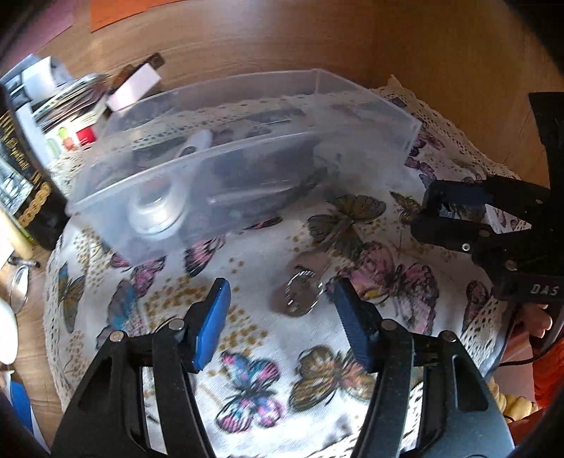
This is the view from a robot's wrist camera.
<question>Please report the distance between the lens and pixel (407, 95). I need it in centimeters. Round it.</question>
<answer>31</answer>
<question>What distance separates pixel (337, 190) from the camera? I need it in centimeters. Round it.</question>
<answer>17</answer>
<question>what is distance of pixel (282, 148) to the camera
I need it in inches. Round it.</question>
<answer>4</answer>
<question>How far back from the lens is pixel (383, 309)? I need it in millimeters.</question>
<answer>124</answer>
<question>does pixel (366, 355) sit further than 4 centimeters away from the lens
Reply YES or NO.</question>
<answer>YES</answer>
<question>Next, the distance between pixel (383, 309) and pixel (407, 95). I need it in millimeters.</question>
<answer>399</answer>
